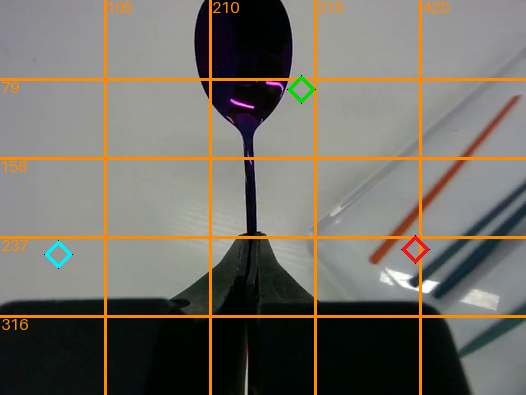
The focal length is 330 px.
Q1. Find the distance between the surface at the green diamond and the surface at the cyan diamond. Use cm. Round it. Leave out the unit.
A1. 30

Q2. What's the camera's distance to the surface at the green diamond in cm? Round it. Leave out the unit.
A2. 31

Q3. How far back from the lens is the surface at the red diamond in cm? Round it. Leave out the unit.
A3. 26

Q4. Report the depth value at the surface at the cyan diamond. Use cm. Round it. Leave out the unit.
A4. 33

